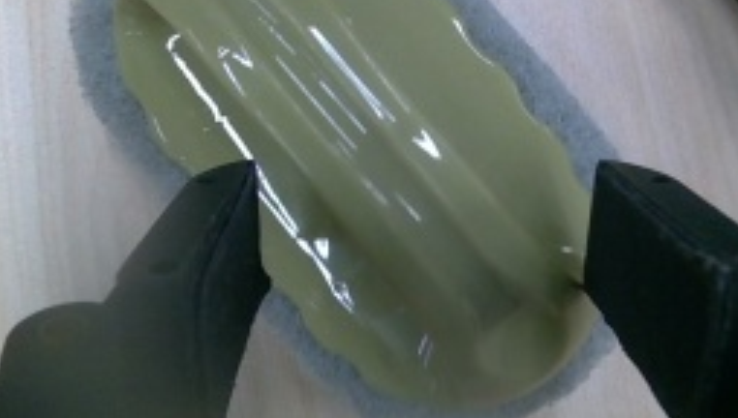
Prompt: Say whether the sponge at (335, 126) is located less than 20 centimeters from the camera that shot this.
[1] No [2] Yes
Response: [2]

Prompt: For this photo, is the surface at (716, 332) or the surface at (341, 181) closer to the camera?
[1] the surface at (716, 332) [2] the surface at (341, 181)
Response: [1]

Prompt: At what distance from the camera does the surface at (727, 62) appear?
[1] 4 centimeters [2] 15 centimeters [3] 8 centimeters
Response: [2]

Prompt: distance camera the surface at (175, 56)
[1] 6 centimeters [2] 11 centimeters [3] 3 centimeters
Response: [2]

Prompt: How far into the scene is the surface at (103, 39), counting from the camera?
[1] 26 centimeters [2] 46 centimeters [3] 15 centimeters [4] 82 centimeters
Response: [3]

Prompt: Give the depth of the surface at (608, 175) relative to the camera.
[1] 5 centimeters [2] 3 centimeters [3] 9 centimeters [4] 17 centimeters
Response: [3]

